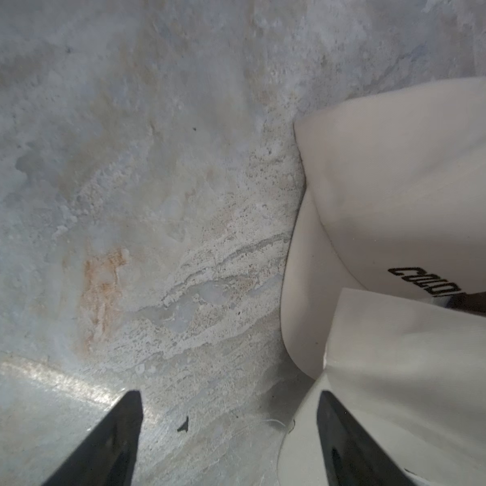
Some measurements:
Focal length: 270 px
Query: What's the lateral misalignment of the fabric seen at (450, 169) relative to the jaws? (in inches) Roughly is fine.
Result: Best guess: 4 inches to the right.
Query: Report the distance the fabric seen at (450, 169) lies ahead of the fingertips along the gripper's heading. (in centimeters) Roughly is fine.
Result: About 7 centimeters.
